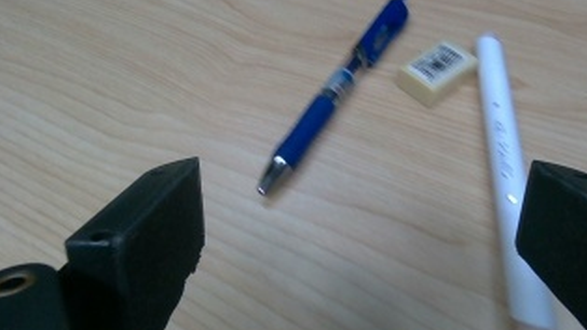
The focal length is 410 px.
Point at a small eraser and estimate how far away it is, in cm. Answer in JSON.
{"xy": [431, 75], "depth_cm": 18.8}
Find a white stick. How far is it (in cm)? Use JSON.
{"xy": [528, 291], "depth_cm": 13.0}
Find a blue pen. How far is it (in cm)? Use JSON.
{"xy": [388, 25], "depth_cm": 21.8}
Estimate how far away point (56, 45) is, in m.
0.24
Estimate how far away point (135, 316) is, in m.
0.07
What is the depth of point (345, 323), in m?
0.14
